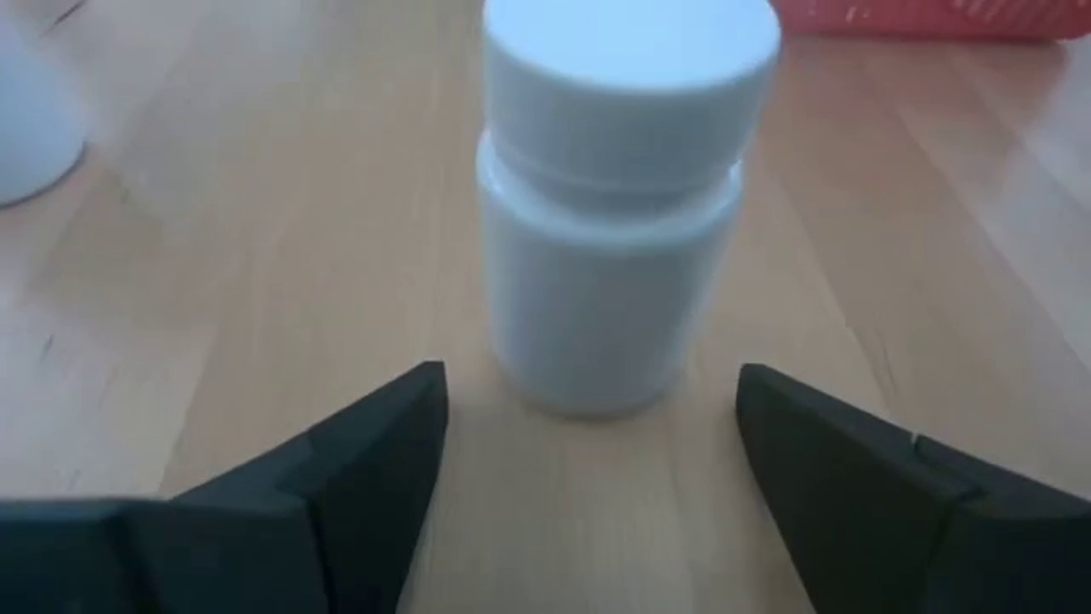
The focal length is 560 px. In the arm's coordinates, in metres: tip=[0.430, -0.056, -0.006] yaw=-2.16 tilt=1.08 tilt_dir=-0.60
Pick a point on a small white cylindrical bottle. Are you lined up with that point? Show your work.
Small white cylindrical bottle: at (626, 79)
Where the gripper would land if it went straight down: (597, 403)
Gap right in the image ≈ -0.004 m
Gap up in the image ≈ 0.000 m
Image right, in the arm's axes = (cos(yaw), sin(yaw)) = (cos(-2.16), sin(-2.16)) = (-0.556, -0.831)
Image up, in the arm's axes = (-sin(yaw), cos(yaw)) = (0.831, -0.556)
Move = gap right × image right + gap up × image up = -0.004 × (-0.556, -0.831) + 0.000 × (0.831, -0.556) = (0.002, 0.003) m
Goal = tip + move = (0.430, -0.056) + (0.002, 0.003) = (0.432, -0.053) m
Length of the move = √(0.002² + 0.003²) = 0.004 m
Lined up (within 0.02 m)? 0.004 < 0.02, so yes
